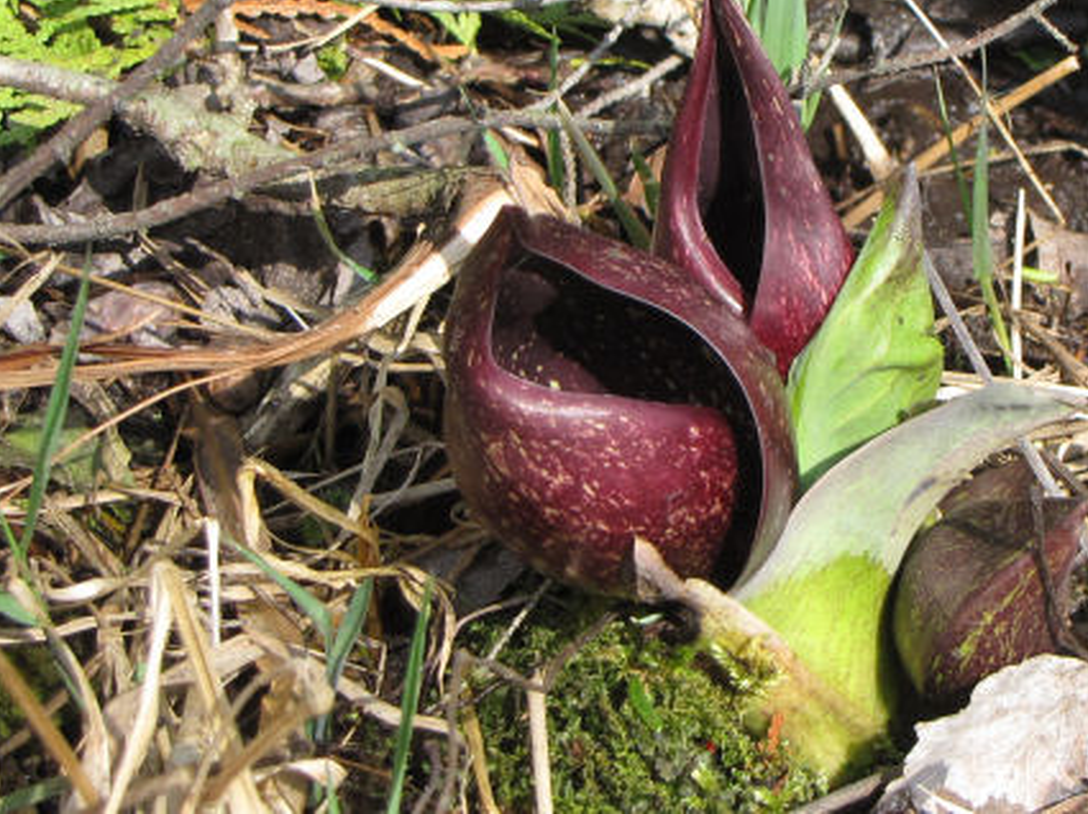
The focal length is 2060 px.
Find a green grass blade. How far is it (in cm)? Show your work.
Position in the image: (55, 413)
Endpoints: (21, 556), (88, 249)
Size in pixels = √((88 − 21)² + (556 − 249)²) = 314 px
True size ≈ 6.9 cm
Depth = focal length × true size / size in pixels = 2060 × 6.9 / 314 = 45.3 cm
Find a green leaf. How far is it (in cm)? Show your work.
Position in the image: (866, 559)
Endpoints: (784, 728), (994, 385)
Size in pixels = √((994 − 784)² + (728 − 385)²) = 402 px
True size ≈ 9.4 cm
Depth = focal length × true size / size in pixels = 2060 × 9.4 / 402 = 48.2 cm
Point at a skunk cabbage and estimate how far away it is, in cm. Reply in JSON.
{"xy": [751, 185], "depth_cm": 51.0}
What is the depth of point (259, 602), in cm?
52.2
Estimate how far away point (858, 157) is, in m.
0.68
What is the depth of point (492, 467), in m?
0.45
